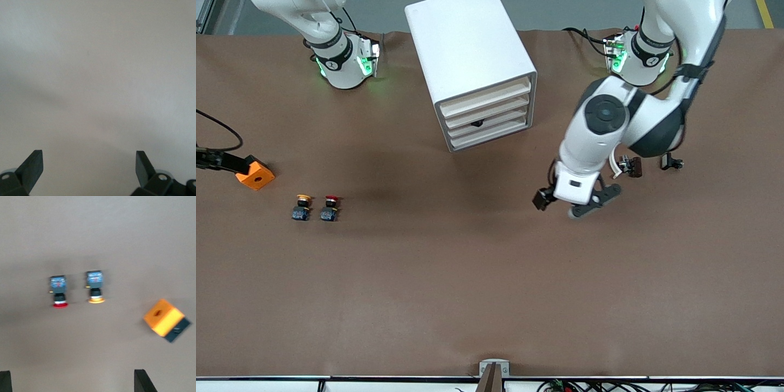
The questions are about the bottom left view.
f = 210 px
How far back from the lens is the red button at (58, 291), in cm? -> 49.7 centimeters.
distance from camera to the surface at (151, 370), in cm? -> 62.4 centimeters.
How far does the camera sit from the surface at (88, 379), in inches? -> 24.0 inches.
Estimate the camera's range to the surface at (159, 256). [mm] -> 528 millimeters.
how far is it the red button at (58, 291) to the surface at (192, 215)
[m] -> 0.368 meters.
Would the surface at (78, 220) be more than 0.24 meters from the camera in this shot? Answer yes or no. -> Yes.
